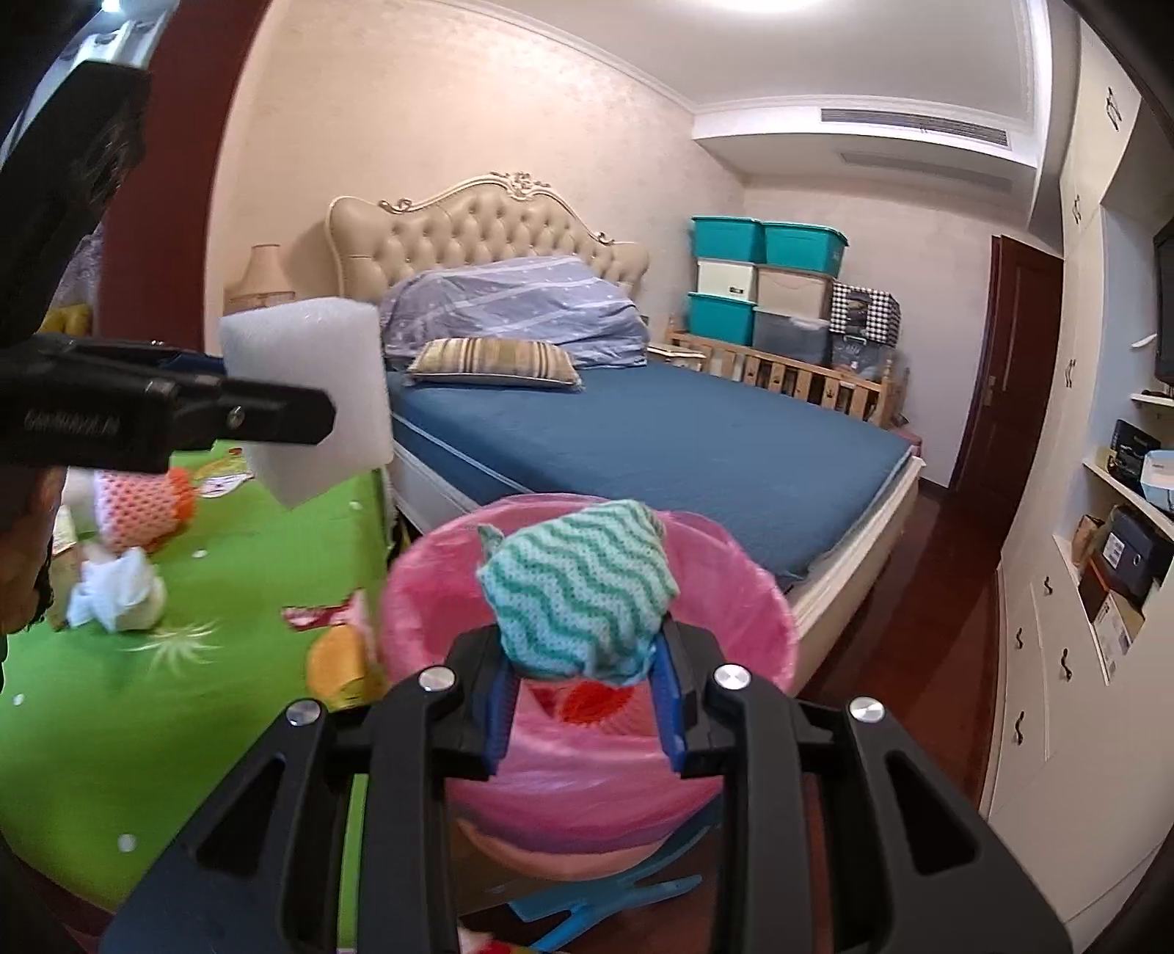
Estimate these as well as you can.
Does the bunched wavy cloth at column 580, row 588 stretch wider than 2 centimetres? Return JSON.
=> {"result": true}
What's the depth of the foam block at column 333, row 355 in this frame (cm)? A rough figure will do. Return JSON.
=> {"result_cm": 12}
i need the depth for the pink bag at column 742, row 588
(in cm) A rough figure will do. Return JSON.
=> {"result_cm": 27}
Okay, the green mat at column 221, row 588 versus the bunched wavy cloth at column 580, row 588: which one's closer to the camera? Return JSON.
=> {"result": "bunched wavy cloth"}
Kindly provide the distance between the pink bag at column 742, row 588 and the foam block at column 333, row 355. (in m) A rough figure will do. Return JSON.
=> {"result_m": 0.26}
